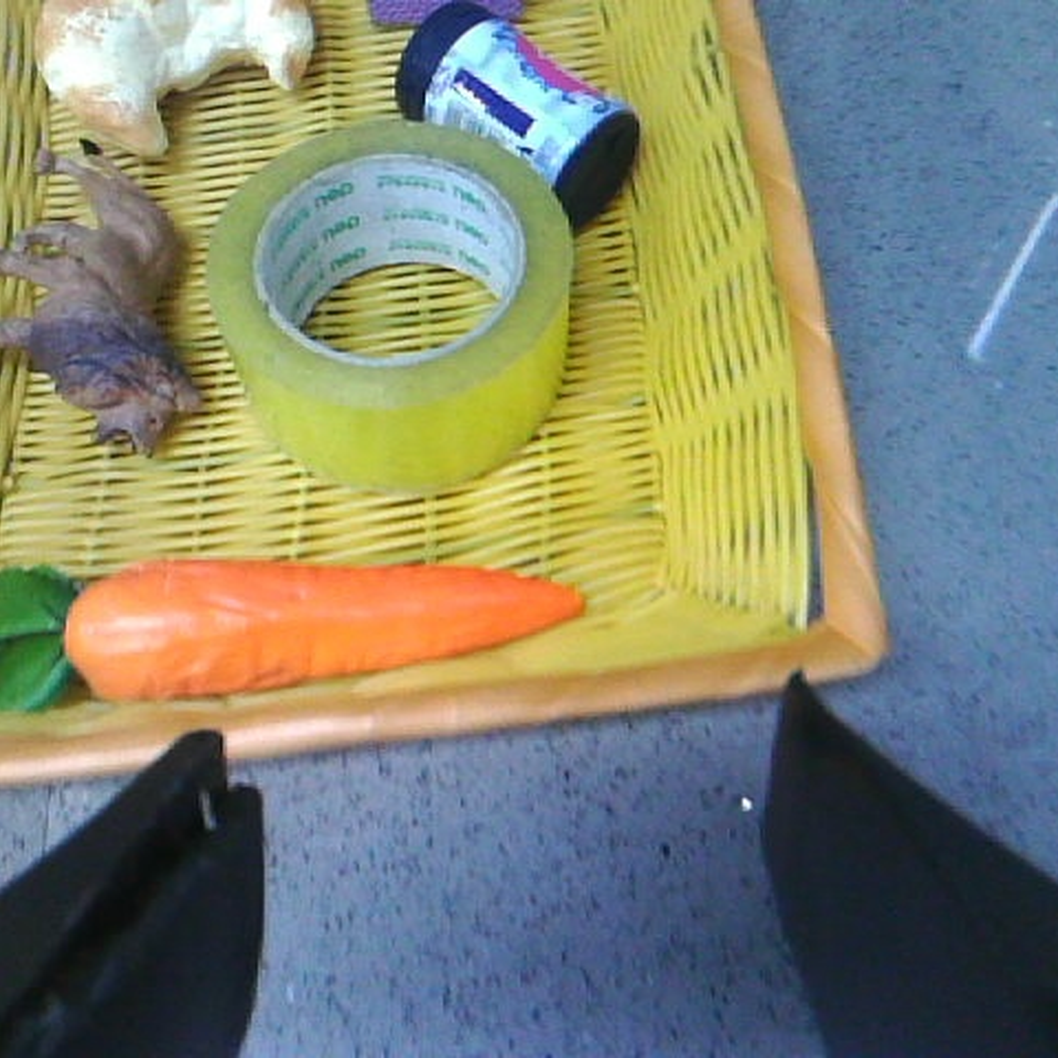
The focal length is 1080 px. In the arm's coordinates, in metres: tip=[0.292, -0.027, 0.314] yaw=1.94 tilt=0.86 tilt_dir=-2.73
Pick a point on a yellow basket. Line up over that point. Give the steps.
Yellow basket: pixel (684, 486)
Going straight down, the gripper lands at: (547, 983)
Offset right in the image ~ 0.047 m
Offset up in the image ~ 0.135 m
Image right, in the arm's axes = (cos(yaw), sin(yaw)) = (cos(1.94), sin(1.94)) = (-0.361, 0.933)
Image up, in the arm's axes = (-sin(yaw), cos(yaw)) = (-0.933, -0.361)
Move = offset right * image right + offset up * image up = 0.047 * (-0.361, 0.933) + 0.135 * (-0.933, -0.361) = (-0.143, -0.005) m
New position = tip + move = (0.292, -0.027) + (-0.143, -0.005) = (0.149, -0.032) m
Length of the move = sqrt((-0.143)**2 + (-0.005)**2) = 0.143 m
Lined up before moving (within 0.02 m)? 0.143 >= 0.02, so no
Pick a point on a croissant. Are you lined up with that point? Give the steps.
Croissant: pixel (111, 56)
Going straight down, the gripper lands at: (547, 983)
Offset right in the image ~ -0.139 m
Offset up in the image ~ 0.291 m
Image right, in the arm's axes = (cos(yaw), sin(yaw)) = (cos(1.94), sin(1.94)) = (-0.361, 0.933)
Image up, in the arm's axes = (-sin(yaw), cos(yaw)) = (-0.933, -0.361)
Move = offset right * image right + offset up * image up = -0.139 * (-0.361, 0.933) + 0.291 * (-0.933, -0.361) = (-0.221, -0.235) m
New position = tip + move = (0.292, -0.027) + (-0.221, -0.235) = (0.071, -0.262) m
Length of the move = sqrt((-0.221)**2 + (-0.235)**2) = 0.323 m
Lined up (within 0.02 m)? 0.323 >= 0.02, so no
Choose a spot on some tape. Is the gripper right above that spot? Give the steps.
Tape: pixel (355, 199)
Going straight down, the gripper lands at: (547, 983)
Offset right in the image ~ -0.054 m
Offset up in the image ~ 0.232 m
Image right, in the arm's axes = (cos(yaw), sin(yaw)) = (cos(1.94), sin(1.94)) = (-0.361, 0.933)
Image up, in the arm's axes = (-sin(yaw), cos(yaw)) = (-0.933, -0.361)
Move = offset right * image right + offset up * image up = -0.054 * (-0.361, 0.933) + 0.232 * (-0.933, -0.361) = (-0.197, -0.134) m
New position = tip + move = (0.292, -0.027) + (-0.197, -0.134) = (0.095, -0.161) m
Length of the move = sqrt((-0.197)**2 + (-0.134)**2) = 0.238 m
Lined up (within 0.02 m)? 0.238 >= 0.02, so no
